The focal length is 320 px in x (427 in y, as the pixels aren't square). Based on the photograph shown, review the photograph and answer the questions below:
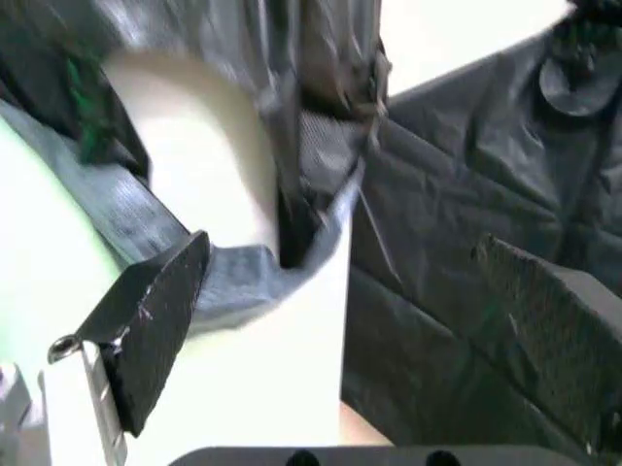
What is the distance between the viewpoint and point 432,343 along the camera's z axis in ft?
1.018

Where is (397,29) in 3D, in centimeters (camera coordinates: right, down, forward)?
(11.6, -19.8, 40.0)

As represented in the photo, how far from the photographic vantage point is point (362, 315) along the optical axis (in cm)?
34.7

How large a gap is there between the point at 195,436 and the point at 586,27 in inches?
15.80

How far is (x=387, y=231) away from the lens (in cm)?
33.4

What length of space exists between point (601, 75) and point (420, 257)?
190 millimetres

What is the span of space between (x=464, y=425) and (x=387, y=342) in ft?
0.292

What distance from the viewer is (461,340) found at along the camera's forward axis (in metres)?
0.297

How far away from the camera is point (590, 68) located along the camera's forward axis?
0.890 ft

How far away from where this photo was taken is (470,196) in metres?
0.299

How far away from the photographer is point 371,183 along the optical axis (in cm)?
34.0

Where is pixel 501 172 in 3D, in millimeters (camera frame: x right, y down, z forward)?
(182, -45, 292)

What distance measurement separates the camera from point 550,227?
27.3 centimetres

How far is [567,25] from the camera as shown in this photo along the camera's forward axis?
11.02 inches

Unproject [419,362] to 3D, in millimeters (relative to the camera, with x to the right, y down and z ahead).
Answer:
(113, 96, 316)

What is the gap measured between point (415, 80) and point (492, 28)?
8.5cm

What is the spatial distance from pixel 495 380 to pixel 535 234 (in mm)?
104

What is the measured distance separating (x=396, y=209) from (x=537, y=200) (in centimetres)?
12.5
